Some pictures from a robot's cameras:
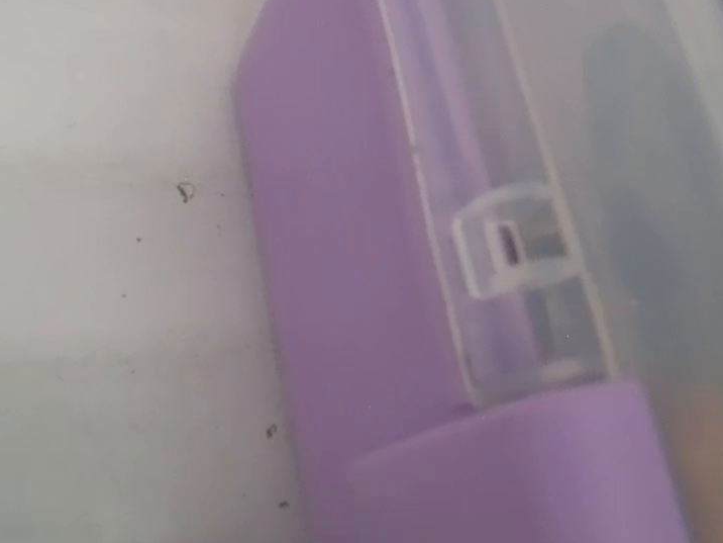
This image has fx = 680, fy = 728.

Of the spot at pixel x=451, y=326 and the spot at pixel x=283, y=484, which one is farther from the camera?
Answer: the spot at pixel x=283, y=484
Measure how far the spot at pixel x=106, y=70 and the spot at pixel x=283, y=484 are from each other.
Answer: 3.6 inches
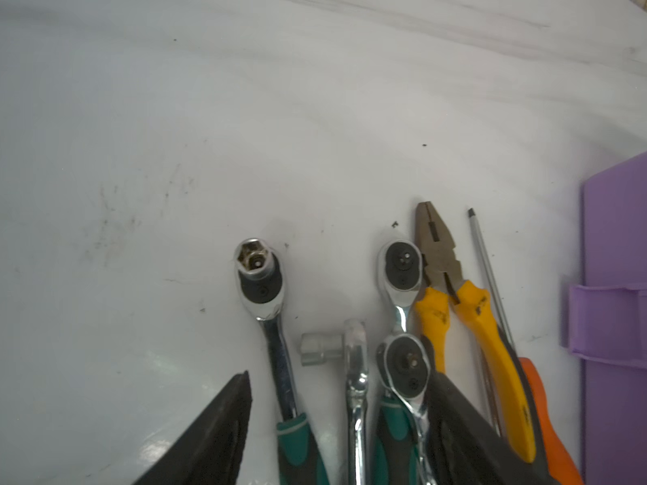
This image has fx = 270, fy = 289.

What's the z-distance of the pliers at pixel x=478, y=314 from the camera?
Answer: 6.3 inches
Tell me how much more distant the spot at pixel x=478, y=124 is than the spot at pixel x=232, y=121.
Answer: 1.4 inches
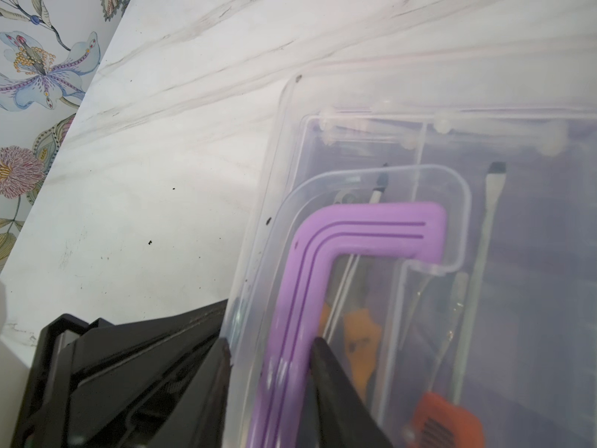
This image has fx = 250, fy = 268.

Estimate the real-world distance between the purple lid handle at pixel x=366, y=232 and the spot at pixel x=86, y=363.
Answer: 5.2 inches
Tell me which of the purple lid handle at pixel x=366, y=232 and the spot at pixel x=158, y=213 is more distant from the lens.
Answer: the spot at pixel x=158, y=213
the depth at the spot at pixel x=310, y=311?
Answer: 3.9 inches
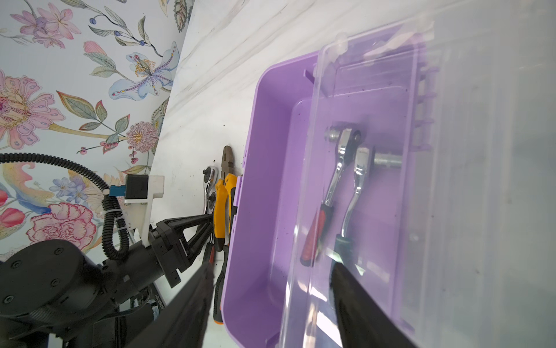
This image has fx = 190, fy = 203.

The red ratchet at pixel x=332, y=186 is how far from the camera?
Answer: 8.1 inches
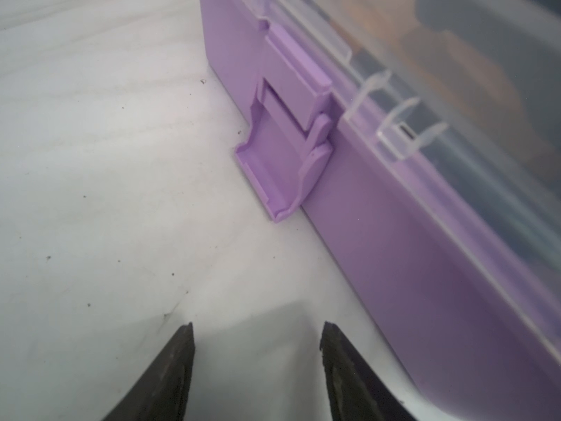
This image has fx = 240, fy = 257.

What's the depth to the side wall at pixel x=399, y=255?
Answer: 3.1 inches
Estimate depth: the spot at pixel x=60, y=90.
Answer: 5.6 inches
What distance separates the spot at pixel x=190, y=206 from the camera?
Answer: 4.9 inches
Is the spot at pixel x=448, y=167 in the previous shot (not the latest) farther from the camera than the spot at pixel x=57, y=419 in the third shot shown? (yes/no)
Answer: yes
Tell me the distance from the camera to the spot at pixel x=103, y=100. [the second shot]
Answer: 6.9 inches
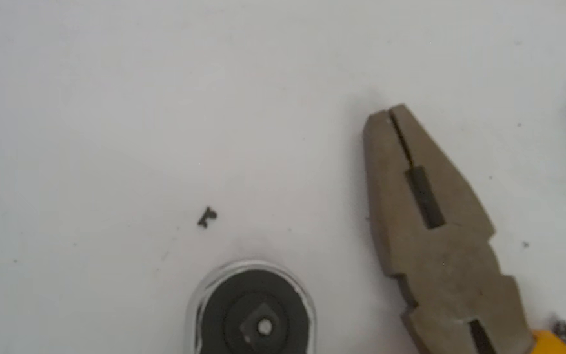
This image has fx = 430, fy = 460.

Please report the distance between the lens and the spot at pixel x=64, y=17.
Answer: 4.3 inches
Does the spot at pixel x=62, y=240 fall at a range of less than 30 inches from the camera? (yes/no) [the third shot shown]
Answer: yes
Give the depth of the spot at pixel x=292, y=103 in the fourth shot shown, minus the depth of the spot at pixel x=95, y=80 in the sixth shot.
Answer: 6.2 inches
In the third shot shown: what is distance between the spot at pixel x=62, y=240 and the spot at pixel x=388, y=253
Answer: 18.6 inches
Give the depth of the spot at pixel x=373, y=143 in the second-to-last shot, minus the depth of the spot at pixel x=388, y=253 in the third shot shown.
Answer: -1.2 inches
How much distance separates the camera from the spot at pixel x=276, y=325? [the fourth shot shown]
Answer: 8.2 inches
